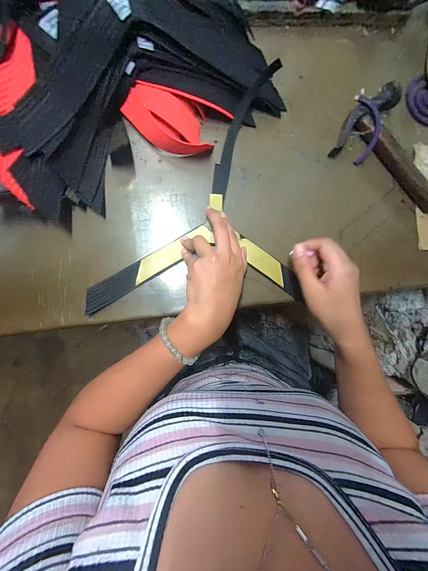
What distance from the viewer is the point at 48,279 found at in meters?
0.298

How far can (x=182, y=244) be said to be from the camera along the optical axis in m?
0.303

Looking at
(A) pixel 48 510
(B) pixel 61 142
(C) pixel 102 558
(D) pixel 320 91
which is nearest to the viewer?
(C) pixel 102 558

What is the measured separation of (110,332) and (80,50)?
0.372 metres

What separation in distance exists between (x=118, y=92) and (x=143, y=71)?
0.131 feet

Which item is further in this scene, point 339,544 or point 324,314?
point 324,314

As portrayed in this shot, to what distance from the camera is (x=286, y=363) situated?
448 mm

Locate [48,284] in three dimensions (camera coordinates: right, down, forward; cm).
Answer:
(-22.2, -0.1, 29.8)

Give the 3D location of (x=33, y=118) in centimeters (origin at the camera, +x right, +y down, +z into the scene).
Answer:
(-21.0, -19.3, 25.9)

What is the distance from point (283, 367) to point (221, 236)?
0.314 meters

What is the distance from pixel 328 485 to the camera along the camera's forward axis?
6.56 inches

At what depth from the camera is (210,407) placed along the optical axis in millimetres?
225

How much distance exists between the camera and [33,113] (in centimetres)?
25.8

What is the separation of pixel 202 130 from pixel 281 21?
0.644 feet

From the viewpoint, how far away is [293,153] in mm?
329

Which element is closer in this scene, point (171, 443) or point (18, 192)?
point (171, 443)

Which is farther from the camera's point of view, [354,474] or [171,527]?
[354,474]

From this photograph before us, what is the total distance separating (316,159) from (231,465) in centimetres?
38.9

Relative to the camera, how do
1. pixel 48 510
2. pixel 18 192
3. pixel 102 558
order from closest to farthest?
1. pixel 102 558
2. pixel 48 510
3. pixel 18 192

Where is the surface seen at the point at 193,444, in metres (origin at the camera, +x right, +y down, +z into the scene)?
(-0.017, 0.134, 0.188)

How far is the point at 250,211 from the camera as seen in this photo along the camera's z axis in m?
0.320

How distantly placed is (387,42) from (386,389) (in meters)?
0.511

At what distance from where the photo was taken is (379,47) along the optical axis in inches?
13.43
